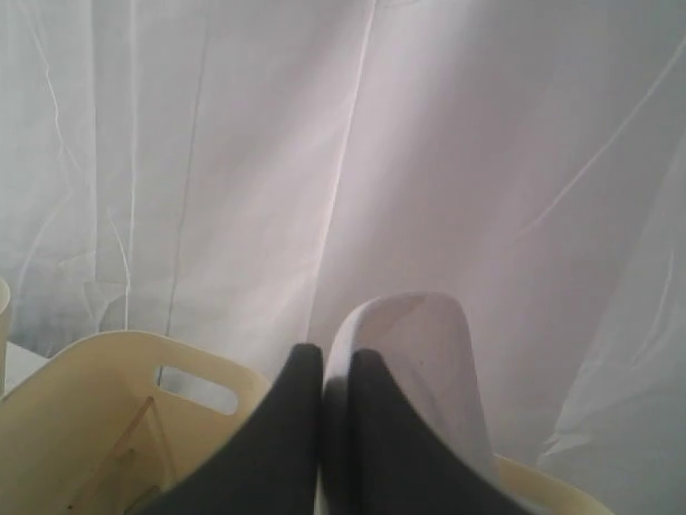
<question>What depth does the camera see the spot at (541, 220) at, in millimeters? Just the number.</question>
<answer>445</answer>
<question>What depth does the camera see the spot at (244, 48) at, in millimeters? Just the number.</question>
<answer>475</answer>
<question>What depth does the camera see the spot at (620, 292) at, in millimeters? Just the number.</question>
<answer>448</answer>
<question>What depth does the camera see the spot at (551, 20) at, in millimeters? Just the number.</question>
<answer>391</answer>
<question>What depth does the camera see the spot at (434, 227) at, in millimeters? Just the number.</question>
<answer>474</answer>
